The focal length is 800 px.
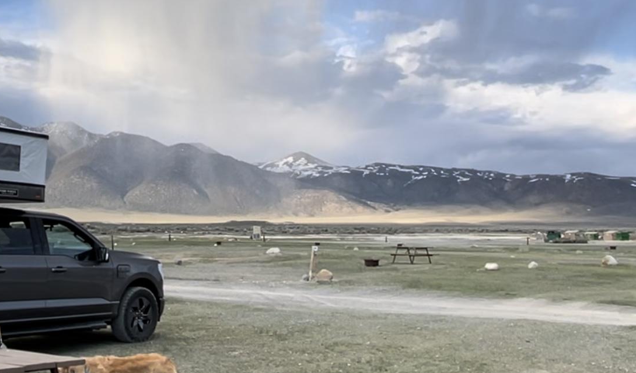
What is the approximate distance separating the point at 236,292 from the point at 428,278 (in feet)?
29.2

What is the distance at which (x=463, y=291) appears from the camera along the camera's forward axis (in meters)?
23.4

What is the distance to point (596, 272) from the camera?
107ft

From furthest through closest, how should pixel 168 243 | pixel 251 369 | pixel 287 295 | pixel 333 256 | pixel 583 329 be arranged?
pixel 168 243
pixel 333 256
pixel 287 295
pixel 583 329
pixel 251 369

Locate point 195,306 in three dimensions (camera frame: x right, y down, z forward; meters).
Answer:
(-2.63, 2.57, 17.06)

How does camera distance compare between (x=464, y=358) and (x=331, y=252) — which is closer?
(x=464, y=358)

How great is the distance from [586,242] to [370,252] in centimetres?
3820

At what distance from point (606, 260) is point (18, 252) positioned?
31447mm

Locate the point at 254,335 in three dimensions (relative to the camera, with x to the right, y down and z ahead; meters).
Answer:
(-1.03, 2.41, 12.96)

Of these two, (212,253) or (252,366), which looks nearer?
(252,366)

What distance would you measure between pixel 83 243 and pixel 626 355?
793cm

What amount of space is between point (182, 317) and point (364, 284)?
11.2m

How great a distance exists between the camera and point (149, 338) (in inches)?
475

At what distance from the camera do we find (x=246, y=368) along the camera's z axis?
1009cm

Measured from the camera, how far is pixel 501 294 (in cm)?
2279

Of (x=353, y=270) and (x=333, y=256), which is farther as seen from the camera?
(x=333, y=256)

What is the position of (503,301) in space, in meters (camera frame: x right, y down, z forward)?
(4.52, 2.85, 20.80)

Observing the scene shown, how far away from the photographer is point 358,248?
54.5m

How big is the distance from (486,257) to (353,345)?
32.6 m

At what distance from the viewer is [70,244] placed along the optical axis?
36.8 feet

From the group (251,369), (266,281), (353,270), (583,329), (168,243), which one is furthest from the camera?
(168,243)

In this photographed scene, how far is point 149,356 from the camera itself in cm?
709

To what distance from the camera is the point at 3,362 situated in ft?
18.1
